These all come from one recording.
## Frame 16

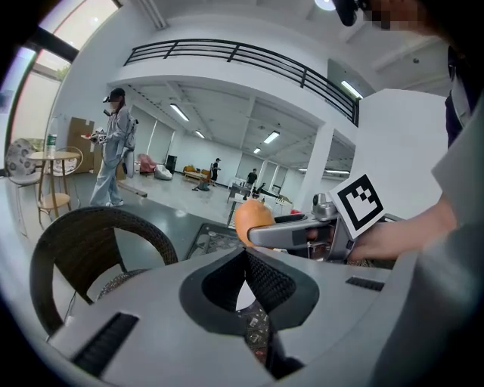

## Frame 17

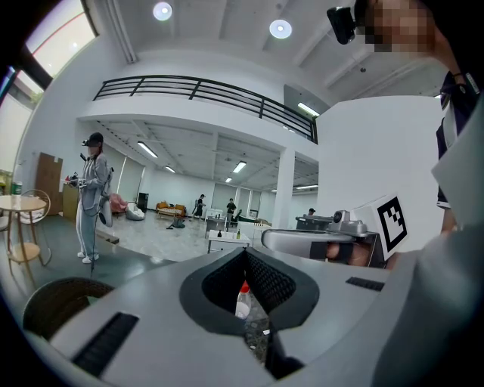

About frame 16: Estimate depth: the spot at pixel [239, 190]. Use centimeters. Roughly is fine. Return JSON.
{"answer_cm": 391}

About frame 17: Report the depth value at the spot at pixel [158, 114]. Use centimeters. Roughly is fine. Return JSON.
{"answer_cm": 145}

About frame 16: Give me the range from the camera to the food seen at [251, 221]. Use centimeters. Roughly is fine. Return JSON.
{"answer_cm": 17}

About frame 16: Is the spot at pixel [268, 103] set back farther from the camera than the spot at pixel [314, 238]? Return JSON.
{"answer": true}

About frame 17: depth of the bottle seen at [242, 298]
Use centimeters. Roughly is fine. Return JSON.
{"answer_cm": 24}

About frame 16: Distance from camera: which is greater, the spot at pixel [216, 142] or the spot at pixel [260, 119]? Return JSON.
{"answer": "spot at pixel [216, 142]"}

